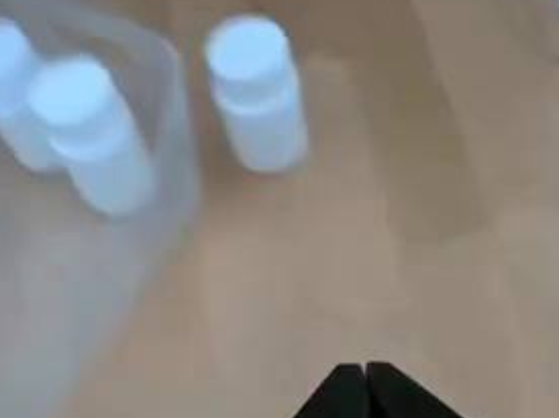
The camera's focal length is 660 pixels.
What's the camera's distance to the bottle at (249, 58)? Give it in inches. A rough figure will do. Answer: 11 inches.
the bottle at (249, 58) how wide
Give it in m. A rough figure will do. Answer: 0.04 metres.
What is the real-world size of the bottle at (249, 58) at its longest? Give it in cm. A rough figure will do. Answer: 7 centimetres.
